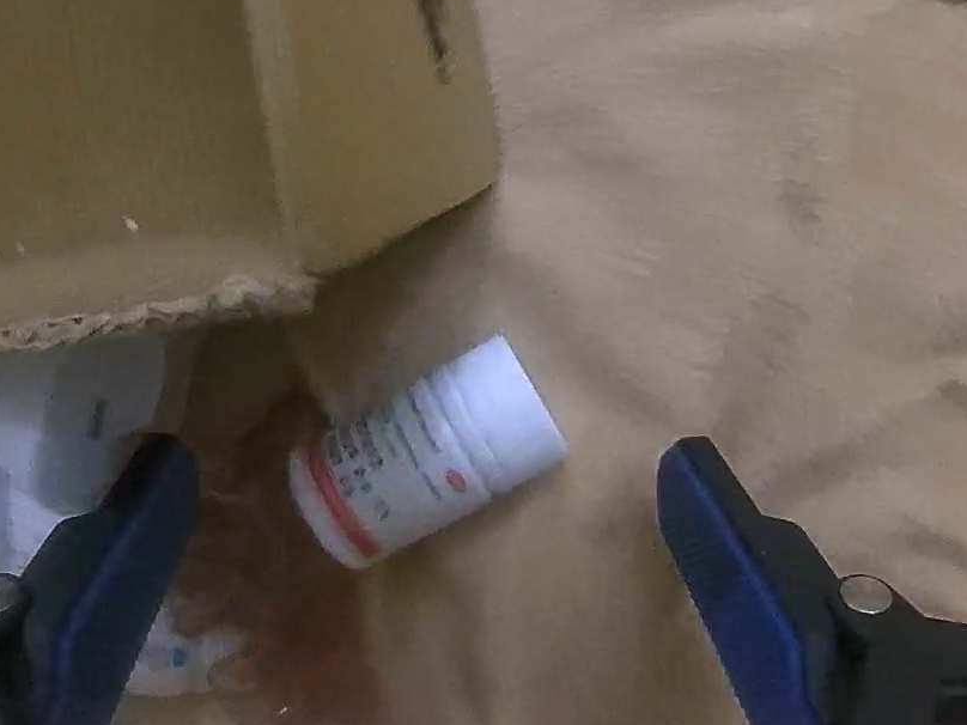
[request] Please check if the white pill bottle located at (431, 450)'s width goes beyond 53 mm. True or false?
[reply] False
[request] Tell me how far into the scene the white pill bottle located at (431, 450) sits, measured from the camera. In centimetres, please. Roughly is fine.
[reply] 12 cm
